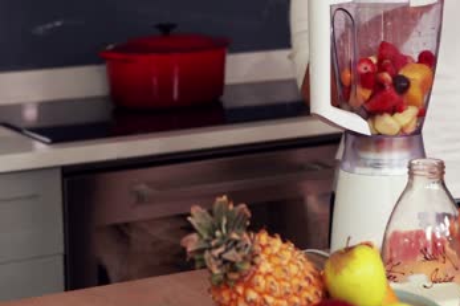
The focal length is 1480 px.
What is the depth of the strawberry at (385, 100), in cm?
162.4
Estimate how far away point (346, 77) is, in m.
1.683
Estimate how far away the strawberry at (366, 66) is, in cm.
165.2
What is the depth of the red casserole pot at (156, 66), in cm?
298.5
